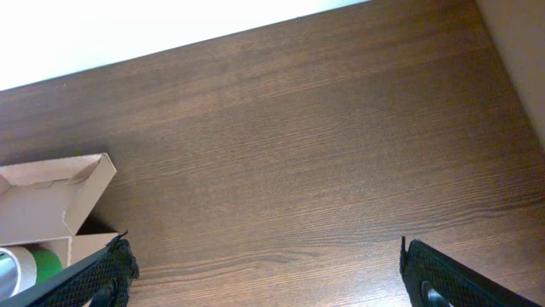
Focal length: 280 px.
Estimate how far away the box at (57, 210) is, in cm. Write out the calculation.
Physical span ≈ 16.4 cm
Edge pixels: (56, 160), (59, 258)
Span in the image = √((59 − 56)² + (258 − 160)²) = 98 px
Distance = focal length × physical span / span in the image = 280 × 16.4 / 98 = 46.9 cm
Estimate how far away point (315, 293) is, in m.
0.414
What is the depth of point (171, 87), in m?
0.515
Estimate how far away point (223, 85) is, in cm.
50.7
